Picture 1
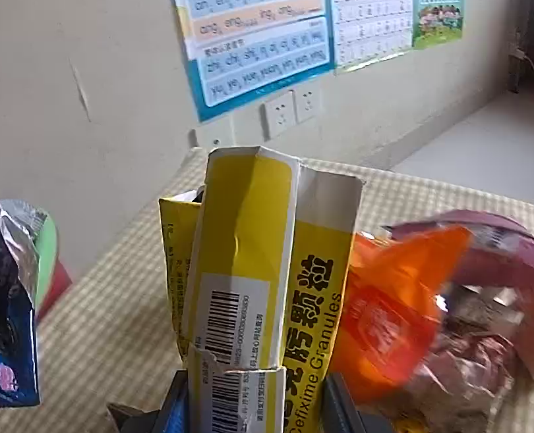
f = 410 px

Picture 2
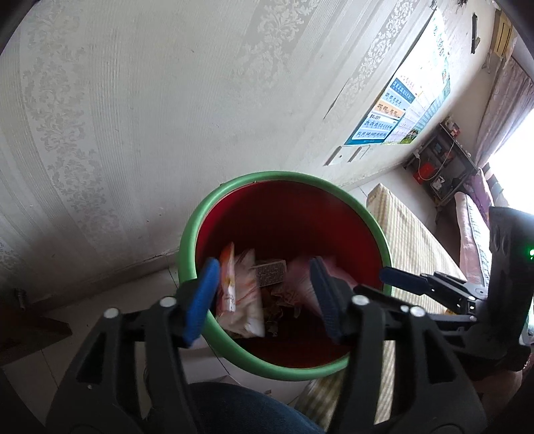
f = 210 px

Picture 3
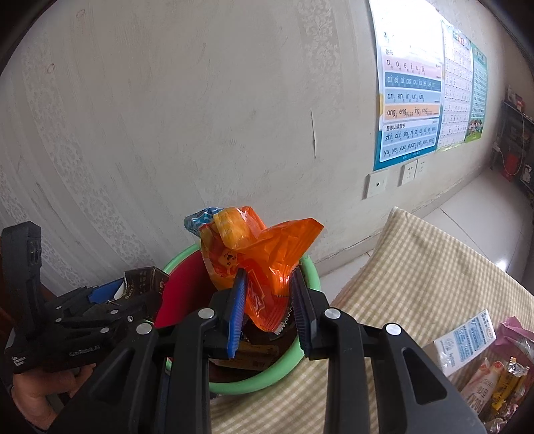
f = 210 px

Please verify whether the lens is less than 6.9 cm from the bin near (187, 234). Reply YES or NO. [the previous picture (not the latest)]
NO
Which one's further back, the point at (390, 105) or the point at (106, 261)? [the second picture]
The point at (390, 105)
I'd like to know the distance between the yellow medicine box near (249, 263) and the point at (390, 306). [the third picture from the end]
10.0 cm
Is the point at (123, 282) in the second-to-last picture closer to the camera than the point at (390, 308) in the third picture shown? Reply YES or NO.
NO
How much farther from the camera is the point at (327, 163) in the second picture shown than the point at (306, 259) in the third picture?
40.8 cm
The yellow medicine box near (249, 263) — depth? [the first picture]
10.1 cm
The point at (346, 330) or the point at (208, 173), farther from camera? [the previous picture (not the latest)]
The point at (208, 173)
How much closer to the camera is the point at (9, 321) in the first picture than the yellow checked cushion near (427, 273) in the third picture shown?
6.2 cm
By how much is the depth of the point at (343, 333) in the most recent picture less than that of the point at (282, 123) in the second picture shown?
30.2 cm
